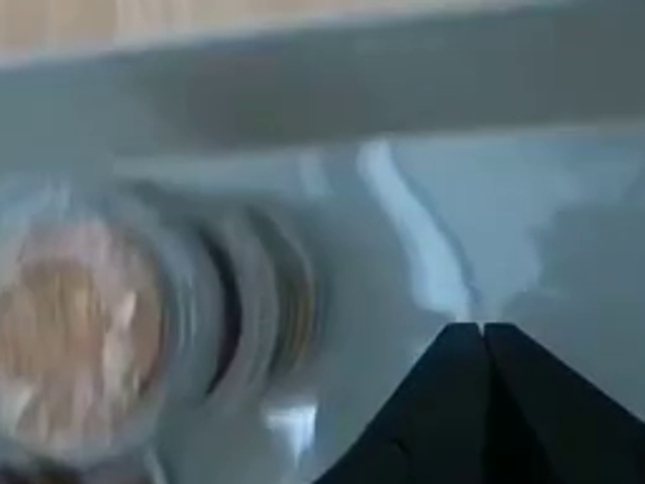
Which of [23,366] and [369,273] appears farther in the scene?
[369,273]

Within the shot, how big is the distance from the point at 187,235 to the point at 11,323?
2.4 centimetres

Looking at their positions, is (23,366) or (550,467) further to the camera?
(23,366)

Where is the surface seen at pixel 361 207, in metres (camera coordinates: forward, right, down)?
(0.153, 0.008, -0.006)

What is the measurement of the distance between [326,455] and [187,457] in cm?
2.7

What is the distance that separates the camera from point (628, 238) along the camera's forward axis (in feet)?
0.454

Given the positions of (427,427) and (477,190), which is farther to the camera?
(477,190)

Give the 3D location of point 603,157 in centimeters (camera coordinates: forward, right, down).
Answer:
(14.1, 5.0, -1.5)

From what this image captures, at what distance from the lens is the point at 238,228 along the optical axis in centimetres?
12.9

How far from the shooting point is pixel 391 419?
7.6cm

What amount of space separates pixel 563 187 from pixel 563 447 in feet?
0.266

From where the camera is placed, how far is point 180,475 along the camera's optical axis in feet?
0.526

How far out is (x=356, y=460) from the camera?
0.069 metres

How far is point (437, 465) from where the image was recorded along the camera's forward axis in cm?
6.7

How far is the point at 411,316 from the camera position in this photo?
149 mm

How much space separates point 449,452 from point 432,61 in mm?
87

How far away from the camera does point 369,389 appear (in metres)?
0.151
